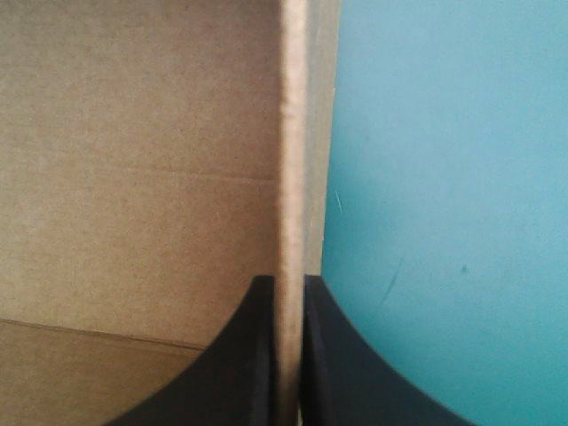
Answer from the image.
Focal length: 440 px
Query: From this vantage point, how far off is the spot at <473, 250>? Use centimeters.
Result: 23.4 cm
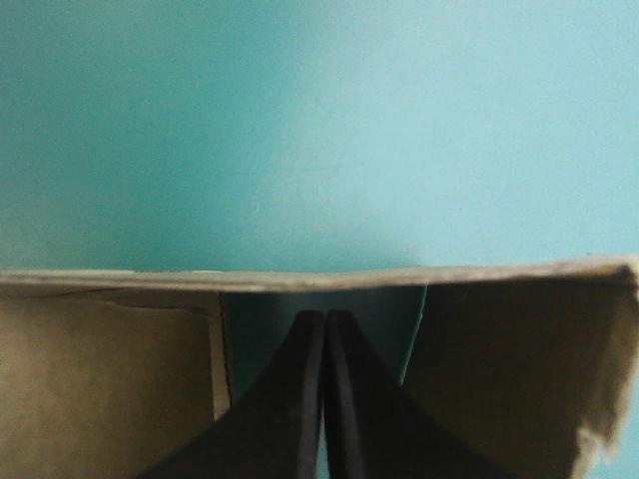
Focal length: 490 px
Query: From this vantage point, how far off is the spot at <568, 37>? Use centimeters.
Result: 26.1 cm
